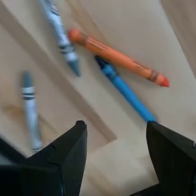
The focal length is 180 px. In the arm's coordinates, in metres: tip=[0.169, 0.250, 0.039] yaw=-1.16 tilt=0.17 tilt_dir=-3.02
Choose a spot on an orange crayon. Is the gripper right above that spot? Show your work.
Orange crayon: at (117, 58)
Spot straight below the gripper: (118, 93)
Error right in the image ≈ -0.002 m
Error up in the image ≈ 0.029 m
Image right, in the arm's axes = (cos(yaw), sin(yaw)) = (cos(-1.16), sin(-1.16)) = (0.399, -0.917)
Image up, in the arm's axes = (-sin(yaw), cos(yaw)) = (0.917, 0.399)
Move = error right · image right + error up · image up = -0.002 · (0.399, -0.917) + 0.029 · (0.917, 0.399) = (0.026, 0.013) m
Target = tip + move = (0.169, 0.250) + (0.026, 0.013) = (0.195, 0.263) m
Length of the move = √(0.026² + 0.013²) = 0.029 m
Lined up (within 0.02 m)? 0.029 ≥ 0.02, so no
